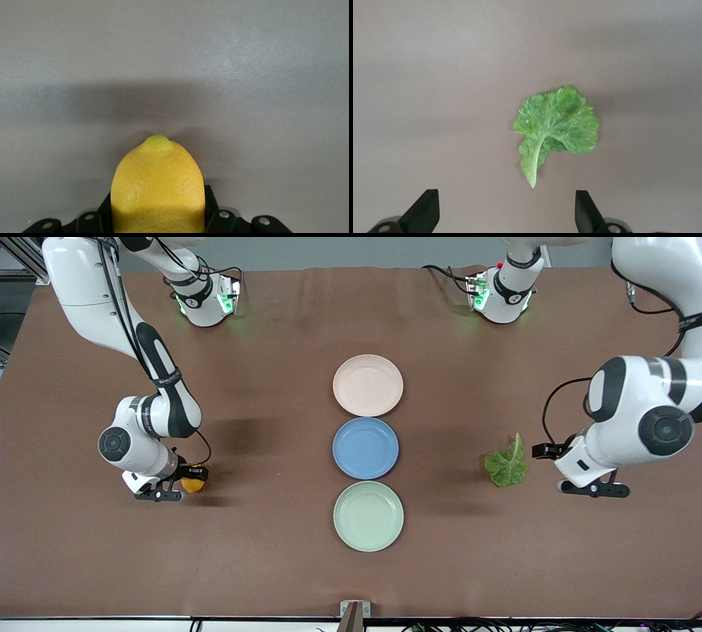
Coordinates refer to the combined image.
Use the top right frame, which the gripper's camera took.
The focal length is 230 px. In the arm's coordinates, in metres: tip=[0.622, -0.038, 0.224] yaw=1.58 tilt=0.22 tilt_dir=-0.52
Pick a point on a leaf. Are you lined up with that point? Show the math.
Leaf: at (556, 126)
Going straight down, the gripper lands at: (530, 116)
Gap right in the image ≈ 0.041 m
Gap up in the image ≈ -0.012 m
Image right, in the arm's axes = (cos(yaw), sin(yaw)) = (cos(1.58), sin(1.58)) = (-0.009, 1.000)
Image up, in the arm's axes = (-sin(yaw), cos(yaw)) = (-1.000, -0.009)
Move = gap right × image right + gap up × image up = 0.041 × (-0.009, 1.000) + (-0.012) × (-1.000, -0.009) = (0.012, 0.041) m
Target = tip + move = (0.622, -0.038) + (0.012, 0.041) = (0.634, 0.003) m
Length of the move = √(0.012² + 0.041²) = 0.043 m
Lined up (within 0.02 m)? 0.043 ≥ 0.02, so no
